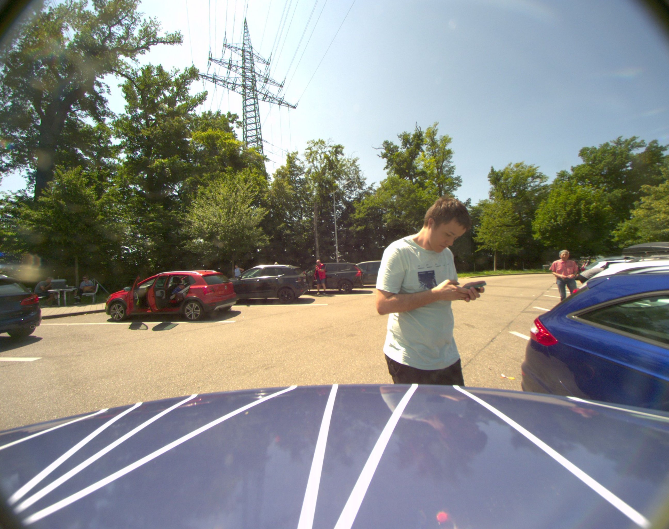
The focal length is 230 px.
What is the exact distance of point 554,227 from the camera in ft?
81.1

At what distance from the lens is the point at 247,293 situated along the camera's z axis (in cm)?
954

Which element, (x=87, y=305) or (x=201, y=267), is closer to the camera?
(x=87, y=305)

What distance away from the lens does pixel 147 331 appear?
6.44 meters

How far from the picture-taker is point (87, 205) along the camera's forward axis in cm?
1228

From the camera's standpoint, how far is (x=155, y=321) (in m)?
7.65

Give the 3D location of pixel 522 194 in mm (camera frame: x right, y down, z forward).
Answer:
(30440, -11803, 38399)

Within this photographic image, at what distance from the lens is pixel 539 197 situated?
37.7m

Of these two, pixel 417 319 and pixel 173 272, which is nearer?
pixel 417 319

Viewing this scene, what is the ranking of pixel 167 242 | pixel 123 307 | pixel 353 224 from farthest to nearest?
1. pixel 353 224
2. pixel 167 242
3. pixel 123 307

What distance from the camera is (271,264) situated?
75.7 ft

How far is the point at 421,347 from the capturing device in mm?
1261

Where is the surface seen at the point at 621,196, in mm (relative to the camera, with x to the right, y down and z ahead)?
(56092, -13832, 46083)

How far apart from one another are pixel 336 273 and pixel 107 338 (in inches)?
344

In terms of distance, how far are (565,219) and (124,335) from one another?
114 feet

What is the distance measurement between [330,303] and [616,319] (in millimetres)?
8820

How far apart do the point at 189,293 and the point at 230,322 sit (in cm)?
142

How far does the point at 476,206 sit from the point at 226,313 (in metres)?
46.2

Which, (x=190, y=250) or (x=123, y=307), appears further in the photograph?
(x=190, y=250)

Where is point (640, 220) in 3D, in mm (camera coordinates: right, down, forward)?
(19964, -3028, 15387)

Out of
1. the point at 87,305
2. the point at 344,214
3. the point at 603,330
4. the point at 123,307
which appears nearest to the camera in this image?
the point at 603,330

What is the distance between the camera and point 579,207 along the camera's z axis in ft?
77.6

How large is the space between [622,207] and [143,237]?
7820 cm
